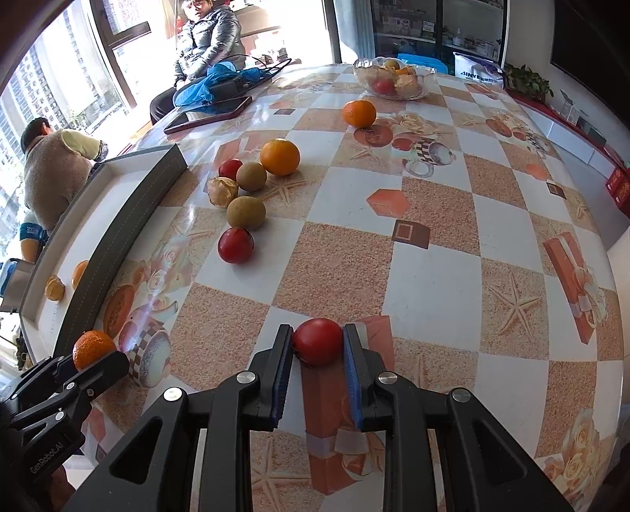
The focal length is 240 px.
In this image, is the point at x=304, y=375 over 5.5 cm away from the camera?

Yes

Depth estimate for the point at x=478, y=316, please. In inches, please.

4.8

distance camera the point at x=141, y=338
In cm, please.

13.8

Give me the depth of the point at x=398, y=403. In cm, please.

6.4

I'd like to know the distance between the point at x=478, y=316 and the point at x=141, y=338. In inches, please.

8.9

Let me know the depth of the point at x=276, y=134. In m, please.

0.242

